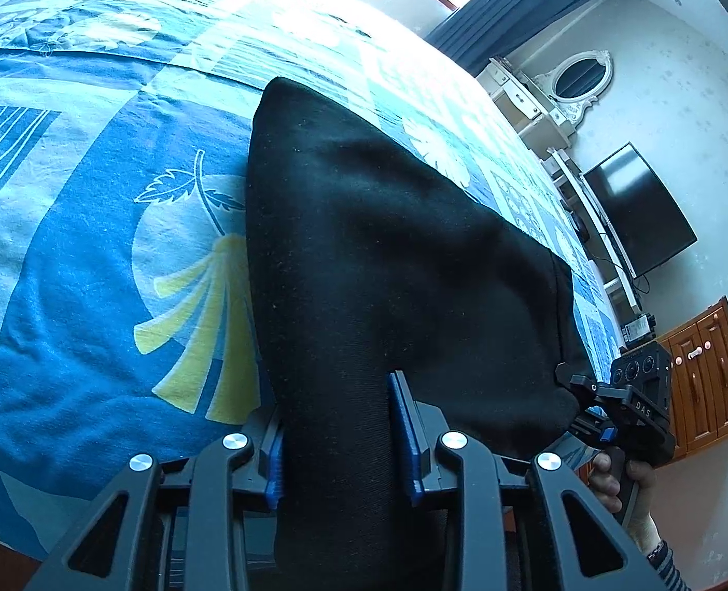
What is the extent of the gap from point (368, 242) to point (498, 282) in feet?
0.410

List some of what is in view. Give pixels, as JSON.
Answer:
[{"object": "blue patterned sheet", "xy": [61, 278]}, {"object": "dark TV", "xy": [642, 210]}, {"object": "wooden cabinet", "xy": [710, 376]}]

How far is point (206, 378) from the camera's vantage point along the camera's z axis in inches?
4.40

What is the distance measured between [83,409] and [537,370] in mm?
277

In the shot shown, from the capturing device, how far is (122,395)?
0.088 m

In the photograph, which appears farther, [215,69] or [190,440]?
[215,69]

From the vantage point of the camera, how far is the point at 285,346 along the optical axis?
101 millimetres

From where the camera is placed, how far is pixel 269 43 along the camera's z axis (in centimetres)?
28.7

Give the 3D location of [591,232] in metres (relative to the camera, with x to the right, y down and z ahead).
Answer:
(1.494, -0.415, 1.677)

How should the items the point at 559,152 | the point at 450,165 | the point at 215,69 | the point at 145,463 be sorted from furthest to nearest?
1. the point at 559,152
2. the point at 450,165
3. the point at 215,69
4. the point at 145,463

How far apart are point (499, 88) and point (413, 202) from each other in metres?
2.987

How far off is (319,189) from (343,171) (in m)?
0.025

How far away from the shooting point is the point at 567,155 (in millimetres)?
1856

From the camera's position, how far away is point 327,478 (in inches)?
3.22

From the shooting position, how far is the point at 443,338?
0.166m

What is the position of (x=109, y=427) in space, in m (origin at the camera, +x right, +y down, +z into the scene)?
(-0.091, 0.047, 0.080)

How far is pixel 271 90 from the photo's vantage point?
163 mm

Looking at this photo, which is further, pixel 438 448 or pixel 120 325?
pixel 120 325
